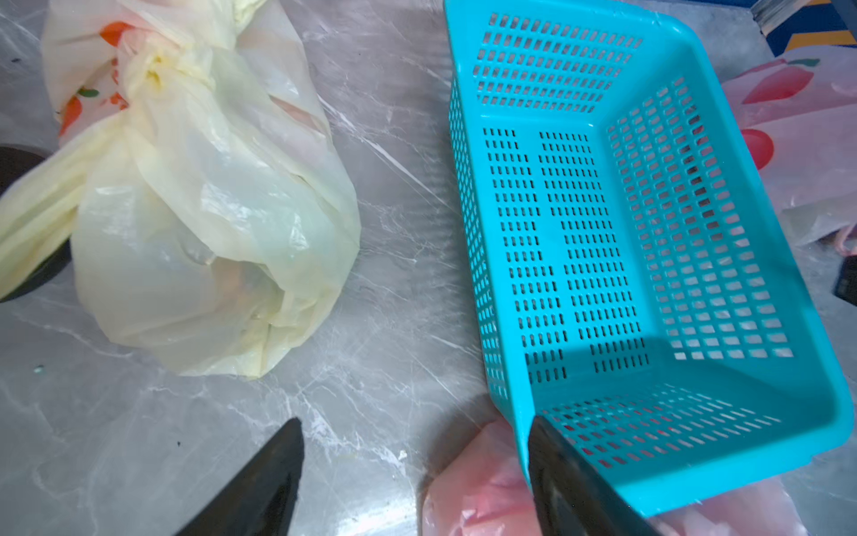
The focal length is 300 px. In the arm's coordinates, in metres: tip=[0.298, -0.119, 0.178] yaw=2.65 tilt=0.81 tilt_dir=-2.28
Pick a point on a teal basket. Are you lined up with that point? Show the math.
Teal basket: pixel (653, 330)
Spot straight below the gripper: (378, 393)
Gap right in the image ≈ 0.276 m
Gap up in the image ≈ 0.051 m
Image right, in the arm's axes = (cos(yaw), sin(yaw)) = (cos(2.65), sin(2.65)) = (-0.882, 0.472)
Image up, in the arm's axes = (-sin(yaw), cos(yaw)) = (-0.472, -0.882)
Move = gap right × image right + gap up × image up = 0.276 × (-0.882, 0.472) + 0.051 × (-0.472, -0.882) = (-0.268, 0.085) m
New position = tip + move = (0.298, -0.119) + (-0.268, 0.085) = (0.030, -0.034) m
Distance to move = √((-0.268)² + 0.085²) = 0.281 m
Lined up (within 0.02 m)? 0.281 ≥ 0.02, so no
